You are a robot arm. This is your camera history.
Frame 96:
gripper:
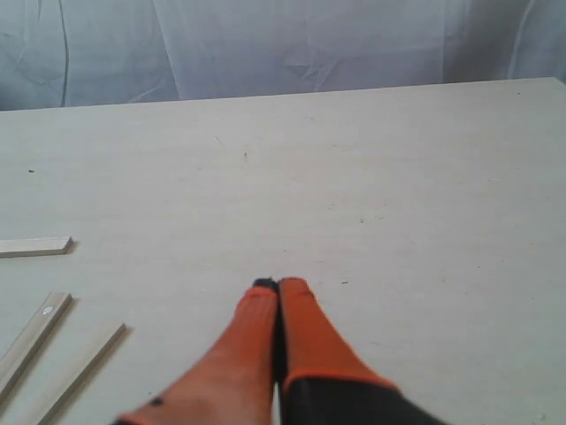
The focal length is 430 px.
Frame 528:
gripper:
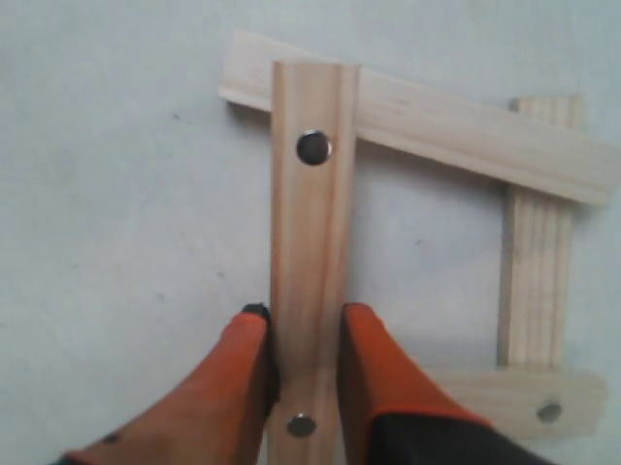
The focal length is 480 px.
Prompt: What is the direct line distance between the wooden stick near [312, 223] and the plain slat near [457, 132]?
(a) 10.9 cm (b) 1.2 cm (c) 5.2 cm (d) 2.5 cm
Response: (c)

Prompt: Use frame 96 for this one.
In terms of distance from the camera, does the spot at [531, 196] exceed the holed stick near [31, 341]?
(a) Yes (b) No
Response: (a)

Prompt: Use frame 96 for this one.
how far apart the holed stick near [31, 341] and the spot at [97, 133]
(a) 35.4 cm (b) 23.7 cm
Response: (a)

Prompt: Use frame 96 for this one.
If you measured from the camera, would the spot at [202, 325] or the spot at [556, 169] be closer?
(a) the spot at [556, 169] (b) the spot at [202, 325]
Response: (b)

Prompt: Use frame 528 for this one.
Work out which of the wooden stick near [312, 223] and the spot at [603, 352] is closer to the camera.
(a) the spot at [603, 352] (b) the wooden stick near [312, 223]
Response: (b)

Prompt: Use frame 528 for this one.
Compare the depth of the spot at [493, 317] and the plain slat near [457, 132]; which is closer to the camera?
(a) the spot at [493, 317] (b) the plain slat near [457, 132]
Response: (b)

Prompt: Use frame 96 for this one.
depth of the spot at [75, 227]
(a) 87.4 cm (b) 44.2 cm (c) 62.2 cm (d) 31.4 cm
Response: (b)

